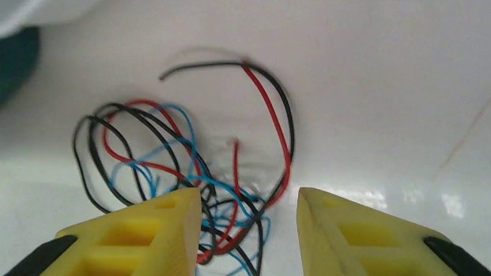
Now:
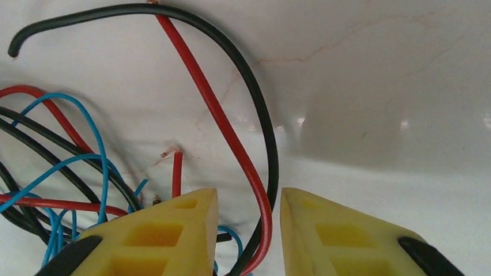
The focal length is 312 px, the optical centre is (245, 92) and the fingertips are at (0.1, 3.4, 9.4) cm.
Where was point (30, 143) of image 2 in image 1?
[153, 129]
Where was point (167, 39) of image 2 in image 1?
[246, 80]
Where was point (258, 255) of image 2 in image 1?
[282, 192]
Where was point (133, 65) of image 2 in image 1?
[223, 92]
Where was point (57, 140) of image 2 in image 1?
[168, 130]
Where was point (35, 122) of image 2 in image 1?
[157, 119]
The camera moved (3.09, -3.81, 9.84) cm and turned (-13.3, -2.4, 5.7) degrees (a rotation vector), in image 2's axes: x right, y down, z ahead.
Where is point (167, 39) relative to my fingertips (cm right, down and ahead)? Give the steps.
In image 1: (246, 80)
Lens distortion: small
With the camera's turn undone = (246, 80) rotated by (13.3, 2.4, -5.7) degrees = (254, 5)
Parallax in x = 254 - 167 = 87 px
Pixels from centre = 254 - 245 = 9 px
Depth = (focal length * move right - pixels from centre * move ahead) / parallax = (312 * 3.09 - 9 * 9.84) / 87 = (964.08 - 88.56) / 87 = 875.52 / 87 = 10.1 cm
Right of the camera = (x - centre x) * depth / focal length = (167 - 245) * 10.1 / 312 = -2.5 cm
Down from the camera = (y - centre y) * depth / focal length = (39 - 92) * 10.1 / 312 = -1.7 cm
From the fingertips = (right, down, depth) - fingertips = (-2.5, -1.7, 10.1) - (0.1, 3.4, 9.4) = (-2.6, -5.1, 0.7) cm
Is that point where the fingertips would close? no
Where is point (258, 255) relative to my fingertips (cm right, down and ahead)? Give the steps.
In image 1: (282, 192)
Lens distortion: small
With the camera's turn undone = (282, 192) rotated by (13.3, 2.4, -5.7) degrees = (299, 112)
Parallax in y = 112 - 255 = -143 px
Pixels from centre = 112 - 92 = 20 px
Depth = (focal length * move down - pixels from centre * move ahead) / parallax = (312 * (-3.81) - 20 * 9.84) / (-143) = (-1188.72 - 196.8) / (-143) = -1385.52 / (-143) = 9.7 cm
Right of the camera = (x - centre x) * depth / focal length = (258 - 245) * 9.7 / 312 = 0.4 cm
Down from the camera = (y - centre y) * depth / focal length = (255 - 92) * 9.7 / 312 = 5.1 cm
From the fingertips = (right, down, depth) - fingertips = (0.4, 5.1, 9.7) - (0.1, 3.4, 9.4) = (0.3, 1.7, 0.3) cm
Is that point where the fingertips would close? maybe
